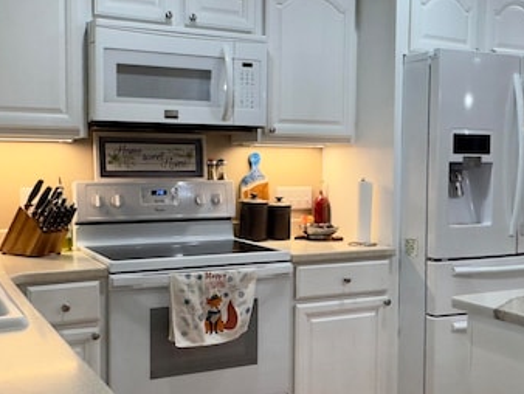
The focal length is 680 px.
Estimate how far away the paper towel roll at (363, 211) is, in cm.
306.2
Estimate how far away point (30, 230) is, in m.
2.605
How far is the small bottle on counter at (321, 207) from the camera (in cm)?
336.9
